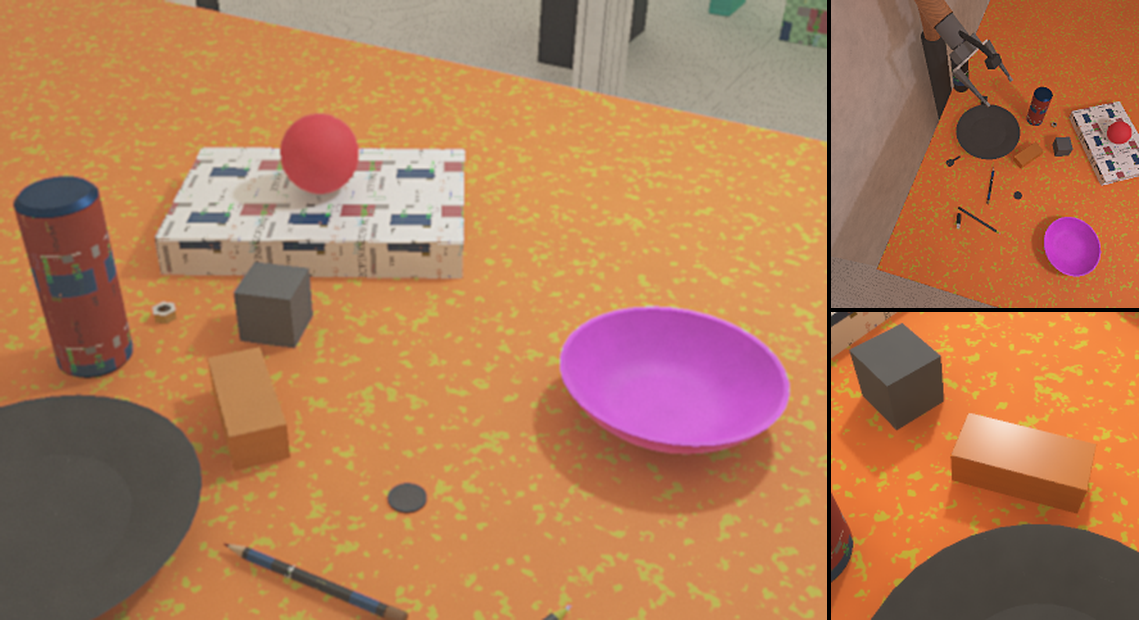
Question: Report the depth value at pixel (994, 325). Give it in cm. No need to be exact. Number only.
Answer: 38

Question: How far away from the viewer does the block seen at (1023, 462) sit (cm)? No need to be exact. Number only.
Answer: 27

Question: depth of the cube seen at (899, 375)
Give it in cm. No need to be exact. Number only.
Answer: 28

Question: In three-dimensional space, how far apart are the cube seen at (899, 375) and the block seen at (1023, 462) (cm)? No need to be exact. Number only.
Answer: 10

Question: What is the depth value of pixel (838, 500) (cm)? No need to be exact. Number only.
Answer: 28

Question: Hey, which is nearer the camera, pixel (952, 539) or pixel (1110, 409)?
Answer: pixel (952, 539)

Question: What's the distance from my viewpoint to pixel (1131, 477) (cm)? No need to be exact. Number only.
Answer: 30

